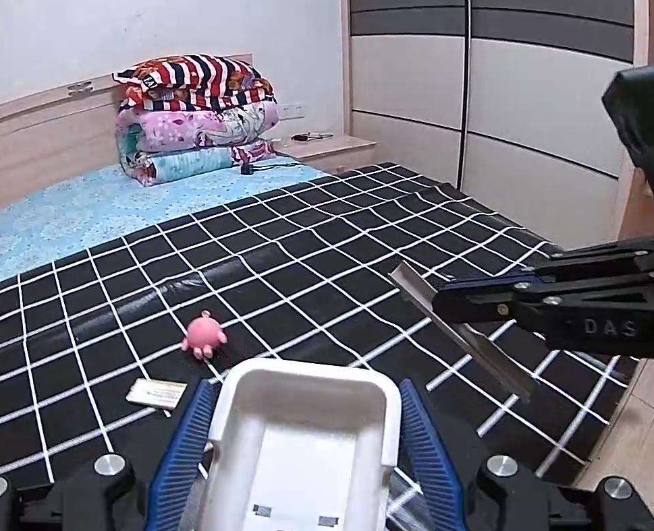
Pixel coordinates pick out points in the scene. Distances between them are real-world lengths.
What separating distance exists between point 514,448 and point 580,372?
0.354 feet

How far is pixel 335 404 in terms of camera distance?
122 mm

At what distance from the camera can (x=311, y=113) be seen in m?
2.355

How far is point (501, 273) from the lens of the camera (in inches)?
16.40

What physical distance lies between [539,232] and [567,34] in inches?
36.25

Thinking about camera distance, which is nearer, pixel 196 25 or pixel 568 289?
pixel 568 289

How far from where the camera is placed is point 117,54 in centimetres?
154.8

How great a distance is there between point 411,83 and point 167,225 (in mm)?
1927

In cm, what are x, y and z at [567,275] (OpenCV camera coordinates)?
(12.3, 0.4, 18.5)

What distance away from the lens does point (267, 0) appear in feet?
6.146

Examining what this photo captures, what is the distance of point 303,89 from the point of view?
2254 millimetres

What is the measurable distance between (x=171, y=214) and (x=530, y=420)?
1196 mm

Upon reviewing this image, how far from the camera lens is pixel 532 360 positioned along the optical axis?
1.007ft

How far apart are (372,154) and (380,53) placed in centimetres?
60.6

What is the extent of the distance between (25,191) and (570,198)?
2445 mm

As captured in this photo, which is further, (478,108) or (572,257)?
(478,108)

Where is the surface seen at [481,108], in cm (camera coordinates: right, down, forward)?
(74.5, -75.6, 178.9)

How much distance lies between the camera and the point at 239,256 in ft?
1.447

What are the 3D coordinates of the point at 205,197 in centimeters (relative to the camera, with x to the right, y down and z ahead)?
(-41.5, -23.8, 137.0)

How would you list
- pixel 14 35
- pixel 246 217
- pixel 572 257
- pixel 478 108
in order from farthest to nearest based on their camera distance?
1. pixel 478 108
2. pixel 14 35
3. pixel 246 217
4. pixel 572 257

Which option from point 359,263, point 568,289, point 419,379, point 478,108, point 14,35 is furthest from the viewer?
point 478,108

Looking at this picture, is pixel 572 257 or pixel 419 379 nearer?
pixel 572 257

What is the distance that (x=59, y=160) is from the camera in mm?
1578
